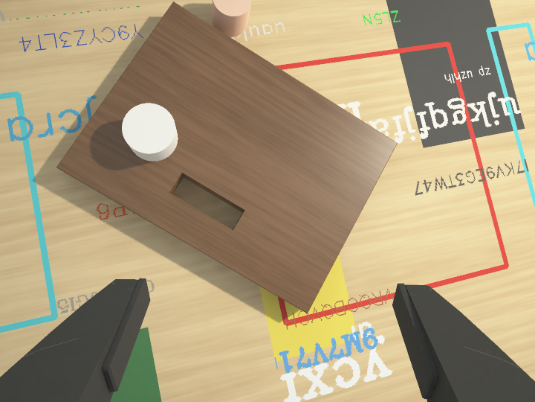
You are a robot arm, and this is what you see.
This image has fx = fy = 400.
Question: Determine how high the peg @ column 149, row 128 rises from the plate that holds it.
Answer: 1.8 centimeters

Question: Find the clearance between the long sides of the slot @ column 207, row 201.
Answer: 1.3 centimeters

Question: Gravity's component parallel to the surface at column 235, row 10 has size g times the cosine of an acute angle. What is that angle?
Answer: 90 degrees

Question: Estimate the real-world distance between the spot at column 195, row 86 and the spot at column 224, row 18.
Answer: 4.3 centimeters

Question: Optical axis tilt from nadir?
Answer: 11 degrees

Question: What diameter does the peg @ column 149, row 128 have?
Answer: 2.6 centimeters

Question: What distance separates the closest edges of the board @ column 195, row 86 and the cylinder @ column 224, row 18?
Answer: 0.6 centimeters

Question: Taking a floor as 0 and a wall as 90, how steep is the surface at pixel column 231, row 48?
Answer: 0 degrees

